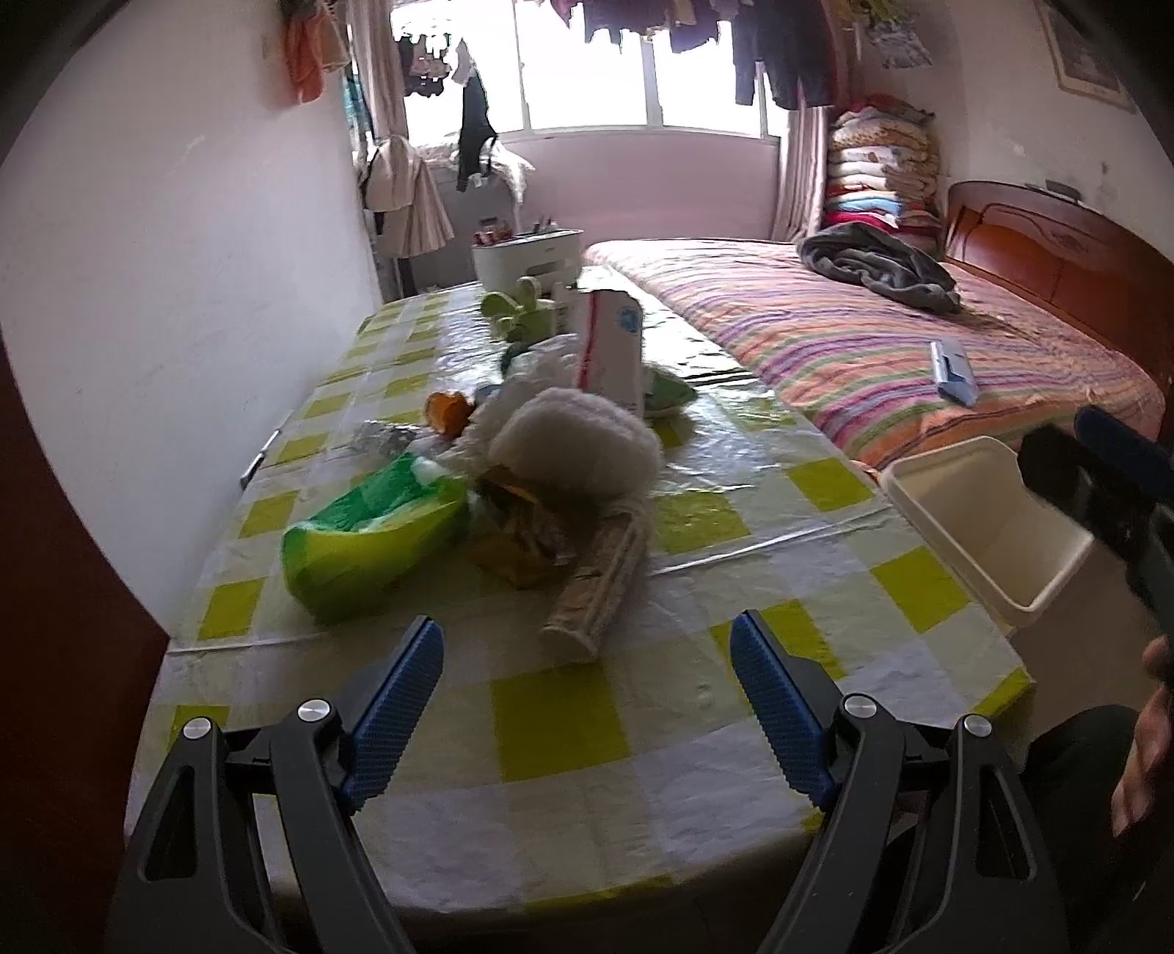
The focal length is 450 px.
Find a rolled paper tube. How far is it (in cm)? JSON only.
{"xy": [599, 588], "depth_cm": 21.2}
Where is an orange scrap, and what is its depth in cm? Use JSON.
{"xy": [448, 411], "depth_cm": 37.3}
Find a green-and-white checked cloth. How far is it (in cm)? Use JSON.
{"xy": [558, 727], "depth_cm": 18.3}
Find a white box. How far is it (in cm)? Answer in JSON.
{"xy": [525, 257], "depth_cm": 72.3}
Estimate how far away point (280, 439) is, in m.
0.443
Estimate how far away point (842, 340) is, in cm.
50.9
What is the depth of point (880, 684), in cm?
17.4
